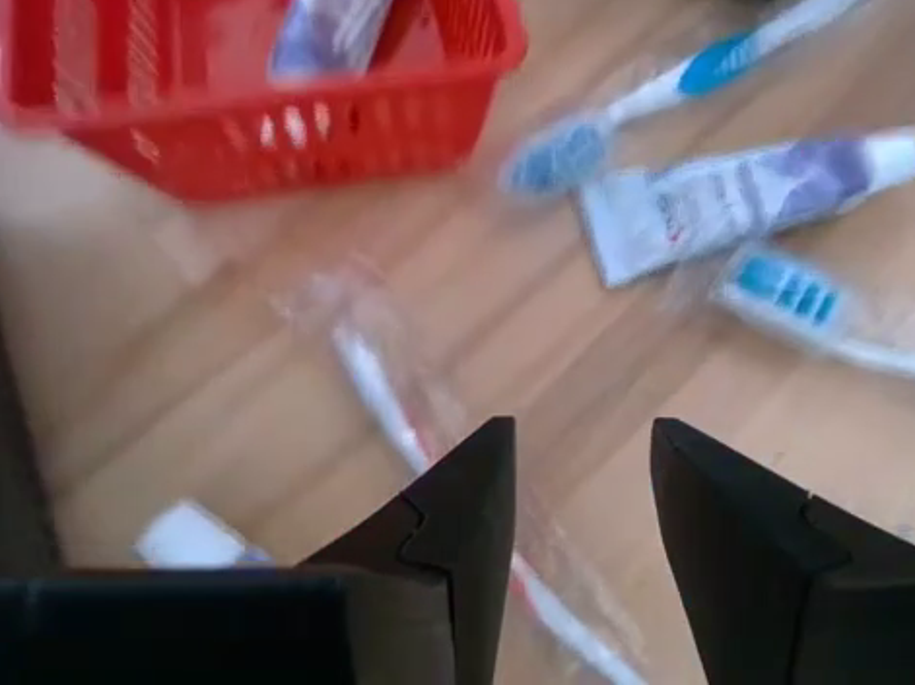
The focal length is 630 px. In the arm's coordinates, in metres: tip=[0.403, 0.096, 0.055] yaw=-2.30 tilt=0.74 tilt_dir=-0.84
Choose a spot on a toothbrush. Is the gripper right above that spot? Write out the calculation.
Toothbrush: pixel (560, 154)
Where the gripper would land: (548, 499)
Gap right in the image ≈ 0.003 m
Gap up in the image ≈ 0.097 m
Image right, in the arm's axes = (cos(yaw), sin(yaw)) = (cos(-2.30), sin(-2.30)) = (-0.666, -0.746)
Image up, in the arm's axes = (-sin(yaw), cos(yaw)) = (0.746, -0.666)
Move = gap right × image right + gap up × image up = 0.003 × (-0.666, -0.746) + 0.097 × (0.746, -0.666) = (0.070, -0.067) m
Goal = tip + move = (0.403, 0.096) + (0.070, -0.067) = (0.473, 0.029) m
Length of the move = √(0.070² + (-0.067)²) = 0.097 m
Lined up (within 0.02 m)? 0.097 ≥ 0.02, so no
